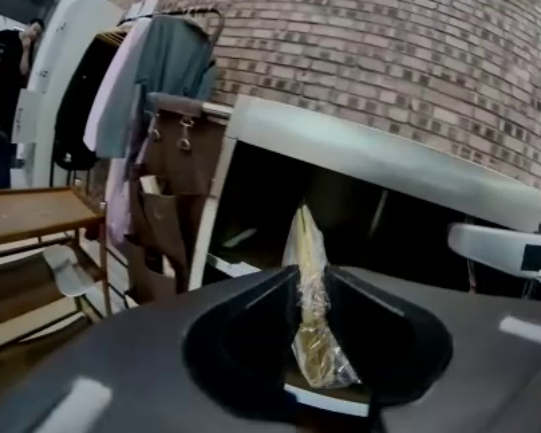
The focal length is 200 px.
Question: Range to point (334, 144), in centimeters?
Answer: about 27.9 cm

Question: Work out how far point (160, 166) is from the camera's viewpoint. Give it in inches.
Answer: about 17.7 in

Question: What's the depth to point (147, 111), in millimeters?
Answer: about 610 mm

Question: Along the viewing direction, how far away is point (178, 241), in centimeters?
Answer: about 41.9 cm

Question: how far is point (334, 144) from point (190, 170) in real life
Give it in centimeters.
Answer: about 29.5 cm

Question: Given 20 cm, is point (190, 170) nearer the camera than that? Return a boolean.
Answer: false

